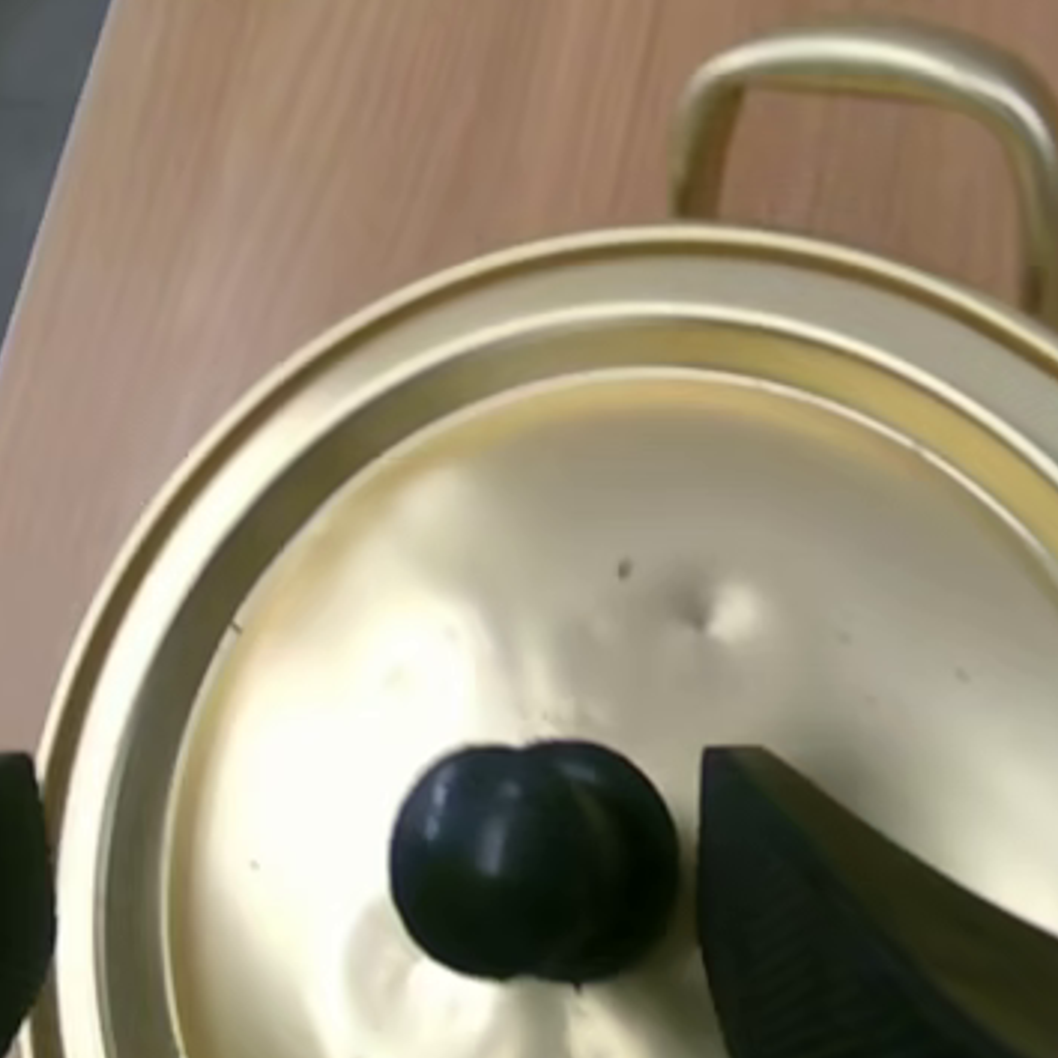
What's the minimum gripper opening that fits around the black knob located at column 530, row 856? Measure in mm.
Just about 22 millimeters.
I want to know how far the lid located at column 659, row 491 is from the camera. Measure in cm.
14.8 centimeters from the camera.
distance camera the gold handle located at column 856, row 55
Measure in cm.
It's about 13.4 centimeters away.
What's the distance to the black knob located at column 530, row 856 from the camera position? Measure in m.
I'd say 0.112 meters.
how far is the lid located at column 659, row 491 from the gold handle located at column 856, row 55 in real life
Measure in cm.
About 5.7 centimeters.
